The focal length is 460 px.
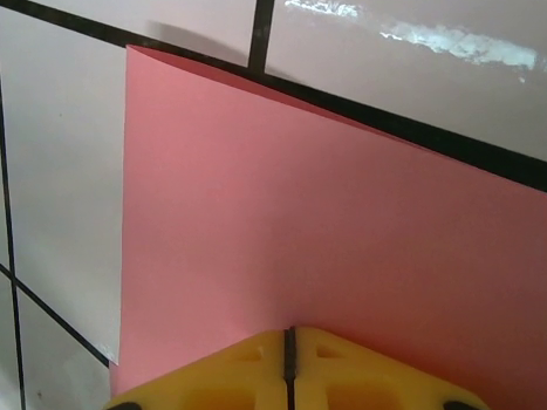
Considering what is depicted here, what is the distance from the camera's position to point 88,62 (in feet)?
0.369

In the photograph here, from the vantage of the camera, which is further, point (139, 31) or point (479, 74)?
point (139, 31)

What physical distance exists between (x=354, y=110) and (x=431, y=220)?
0.069 feet

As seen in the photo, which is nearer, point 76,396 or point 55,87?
point 55,87

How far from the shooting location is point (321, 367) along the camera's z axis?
74 millimetres

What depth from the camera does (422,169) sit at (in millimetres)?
68

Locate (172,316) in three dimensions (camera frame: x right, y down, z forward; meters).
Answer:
(-0.025, 0.028, 0.116)

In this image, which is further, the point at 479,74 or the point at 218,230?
the point at 218,230

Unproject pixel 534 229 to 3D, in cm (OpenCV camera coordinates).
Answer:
(3.5, 0.3, 6.2)

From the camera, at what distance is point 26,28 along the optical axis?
0.411 feet

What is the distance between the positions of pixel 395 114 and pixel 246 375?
0.152 ft

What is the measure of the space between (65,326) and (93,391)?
24 mm

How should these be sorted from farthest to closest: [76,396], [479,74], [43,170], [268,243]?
1. [76,396]
2. [43,170]
3. [268,243]
4. [479,74]

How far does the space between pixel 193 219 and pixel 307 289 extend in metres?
0.030

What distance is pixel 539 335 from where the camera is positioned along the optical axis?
66 millimetres

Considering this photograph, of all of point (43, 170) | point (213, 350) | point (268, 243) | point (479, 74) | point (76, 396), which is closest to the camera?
point (479, 74)

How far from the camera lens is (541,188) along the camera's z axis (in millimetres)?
61

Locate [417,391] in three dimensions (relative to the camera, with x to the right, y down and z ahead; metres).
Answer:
(0.021, 0.027, 0.067)

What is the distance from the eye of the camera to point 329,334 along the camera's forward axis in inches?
3.36

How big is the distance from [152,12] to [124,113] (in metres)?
0.026

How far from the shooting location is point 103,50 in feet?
0.354

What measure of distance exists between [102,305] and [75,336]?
0.026 metres

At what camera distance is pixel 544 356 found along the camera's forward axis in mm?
66
